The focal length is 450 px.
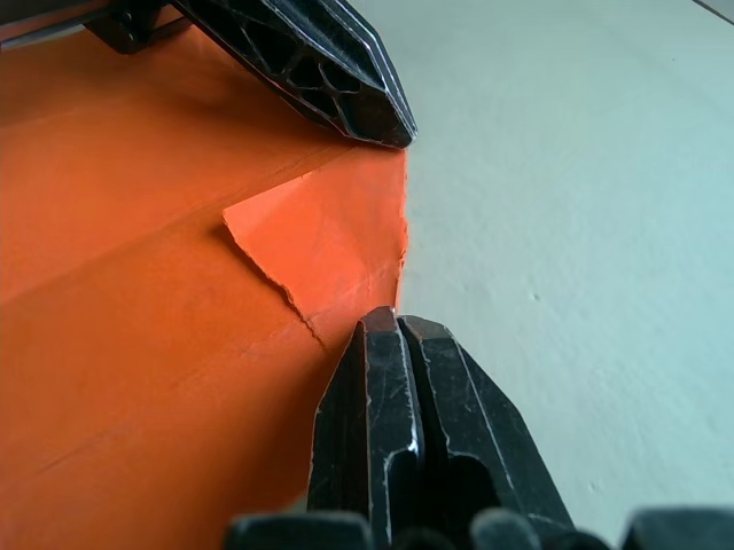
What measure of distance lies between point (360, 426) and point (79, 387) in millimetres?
65

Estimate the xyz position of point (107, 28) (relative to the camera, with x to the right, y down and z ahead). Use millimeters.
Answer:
(-76, -71, 129)

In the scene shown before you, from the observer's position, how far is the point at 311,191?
12.4cm

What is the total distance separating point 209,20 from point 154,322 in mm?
79

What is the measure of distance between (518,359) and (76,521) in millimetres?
95

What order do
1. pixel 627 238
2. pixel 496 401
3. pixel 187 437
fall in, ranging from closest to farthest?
pixel 496 401 < pixel 187 437 < pixel 627 238

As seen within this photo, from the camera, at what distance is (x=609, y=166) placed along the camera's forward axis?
143 millimetres

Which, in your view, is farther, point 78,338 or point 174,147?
point 174,147

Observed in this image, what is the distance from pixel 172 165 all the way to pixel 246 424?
0.08m

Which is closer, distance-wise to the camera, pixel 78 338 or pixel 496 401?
pixel 496 401

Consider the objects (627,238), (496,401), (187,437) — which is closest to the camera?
(496,401)

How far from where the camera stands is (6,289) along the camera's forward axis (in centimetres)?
10.3

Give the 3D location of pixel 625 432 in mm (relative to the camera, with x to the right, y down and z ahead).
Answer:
(55, 34, 95)

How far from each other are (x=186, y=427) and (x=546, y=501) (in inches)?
2.65

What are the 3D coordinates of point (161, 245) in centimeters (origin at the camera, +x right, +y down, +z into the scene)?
(-5.1, -0.6, 11.1)

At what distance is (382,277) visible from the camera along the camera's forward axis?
0.363 feet

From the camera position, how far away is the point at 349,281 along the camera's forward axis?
110 mm

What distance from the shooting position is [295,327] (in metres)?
0.10

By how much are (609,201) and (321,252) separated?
8.9 cm

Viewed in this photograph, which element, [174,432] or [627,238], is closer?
[174,432]

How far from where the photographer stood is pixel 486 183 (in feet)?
0.45

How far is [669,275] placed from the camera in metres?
0.12

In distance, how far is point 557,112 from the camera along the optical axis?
15.7 cm
